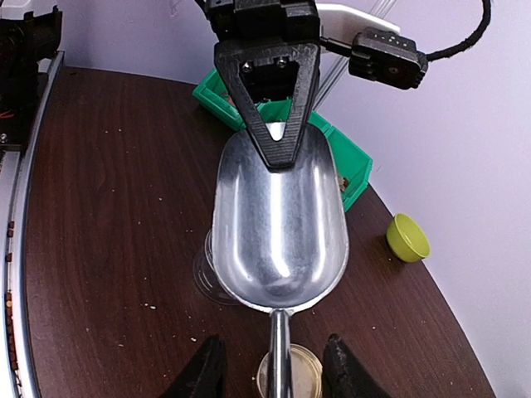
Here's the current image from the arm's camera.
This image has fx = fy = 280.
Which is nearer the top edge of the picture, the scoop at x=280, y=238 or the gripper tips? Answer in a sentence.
The scoop at x=280, y=238 is closer to the top edge than the gripper tips.
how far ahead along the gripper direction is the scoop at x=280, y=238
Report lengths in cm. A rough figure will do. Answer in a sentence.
For the fingertips to be even with the scoop at x=280, y=238, the arm must advance 6 centimeters.
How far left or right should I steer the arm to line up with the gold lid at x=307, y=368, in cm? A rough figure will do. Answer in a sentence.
Compared with the fingertips, the gold lid at x=307, y=368 sits off to the side by 4 centimeters right.
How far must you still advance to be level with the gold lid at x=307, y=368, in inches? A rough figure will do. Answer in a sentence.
Only counting the approach direction, the gold lid at x=307, y=368 is forward of the fingertip plane by 5 inches.
